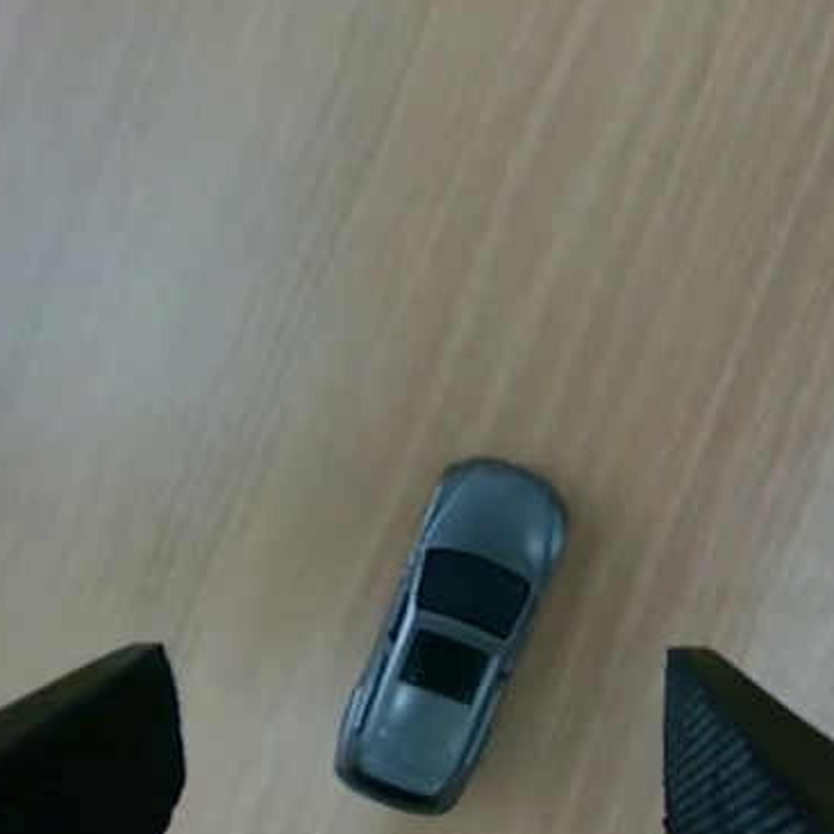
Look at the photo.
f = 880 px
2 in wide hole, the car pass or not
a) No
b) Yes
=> b
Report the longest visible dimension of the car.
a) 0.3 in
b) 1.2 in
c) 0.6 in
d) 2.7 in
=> d
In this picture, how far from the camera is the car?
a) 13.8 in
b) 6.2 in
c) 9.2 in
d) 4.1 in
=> b
